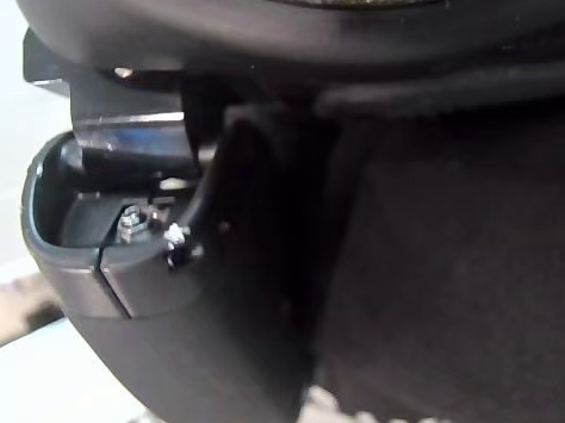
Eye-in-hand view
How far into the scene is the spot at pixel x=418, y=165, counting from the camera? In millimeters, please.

Approx. 74 millimeters

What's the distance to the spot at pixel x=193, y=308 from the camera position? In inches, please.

Approx. 2.6 inches

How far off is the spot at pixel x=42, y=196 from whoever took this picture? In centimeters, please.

Approx. 7.1 centimeters

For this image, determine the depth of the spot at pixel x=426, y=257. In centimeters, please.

Approx. 7.1 centimeters

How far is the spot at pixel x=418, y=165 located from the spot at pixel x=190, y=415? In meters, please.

Approx. 0.076 meters

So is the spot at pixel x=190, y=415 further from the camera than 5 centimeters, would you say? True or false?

True

